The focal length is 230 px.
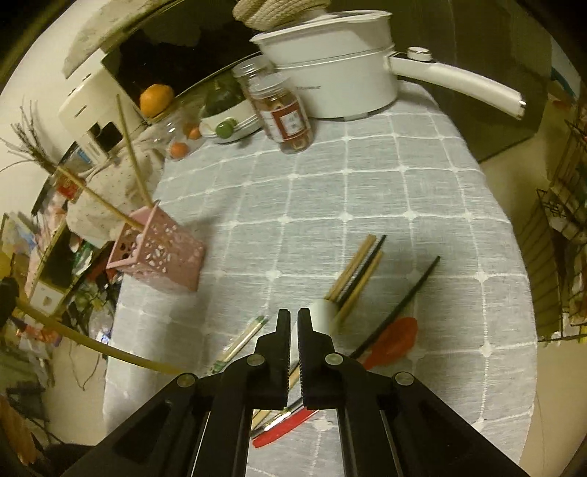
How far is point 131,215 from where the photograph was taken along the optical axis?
22.6 centimetres

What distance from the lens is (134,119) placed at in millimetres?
440

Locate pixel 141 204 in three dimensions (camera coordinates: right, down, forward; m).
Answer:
(-0.479, -0.169, 0.574)

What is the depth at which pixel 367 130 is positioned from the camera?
0.290m

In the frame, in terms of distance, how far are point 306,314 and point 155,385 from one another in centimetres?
25.4

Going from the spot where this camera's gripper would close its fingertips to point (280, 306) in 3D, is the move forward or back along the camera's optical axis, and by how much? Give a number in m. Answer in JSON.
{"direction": "forward", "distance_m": 0.091}

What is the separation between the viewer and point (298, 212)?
0.265 m

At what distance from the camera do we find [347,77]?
236mm

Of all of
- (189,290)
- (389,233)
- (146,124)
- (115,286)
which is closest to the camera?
(389,233)

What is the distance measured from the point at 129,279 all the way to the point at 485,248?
0.515 metres

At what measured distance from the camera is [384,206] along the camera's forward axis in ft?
0.757

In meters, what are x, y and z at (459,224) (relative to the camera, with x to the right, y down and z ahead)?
(0.173, -0.035, 0.190)

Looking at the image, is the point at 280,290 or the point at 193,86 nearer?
the point at 280,290

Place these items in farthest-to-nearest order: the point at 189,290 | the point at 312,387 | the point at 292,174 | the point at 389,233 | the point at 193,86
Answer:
the point at 193,86
the point at 292,174
the point at 189,290
the point at 389,233
the point at 312,387

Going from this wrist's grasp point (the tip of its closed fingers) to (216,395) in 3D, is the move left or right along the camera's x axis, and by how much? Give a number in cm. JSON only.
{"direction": "left", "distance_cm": 2.7}

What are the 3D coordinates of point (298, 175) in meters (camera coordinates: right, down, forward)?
(0.005, -0.111, 0.291)

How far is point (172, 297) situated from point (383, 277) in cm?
26.2

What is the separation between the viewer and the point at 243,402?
5.9 centimetres

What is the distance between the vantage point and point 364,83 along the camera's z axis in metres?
0.246

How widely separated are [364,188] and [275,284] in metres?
0.150

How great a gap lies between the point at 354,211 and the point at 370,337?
0.441 feet

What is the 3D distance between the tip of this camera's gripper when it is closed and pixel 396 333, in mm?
93

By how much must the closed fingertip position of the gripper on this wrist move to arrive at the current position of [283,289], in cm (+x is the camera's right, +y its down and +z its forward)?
(-1.4, -0.5, 9.9)

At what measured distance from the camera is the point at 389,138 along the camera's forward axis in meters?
0.269

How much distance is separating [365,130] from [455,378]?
333mm

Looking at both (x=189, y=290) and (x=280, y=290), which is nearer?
(x=280, y=290)

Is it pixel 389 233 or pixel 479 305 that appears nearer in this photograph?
pixel 479 305
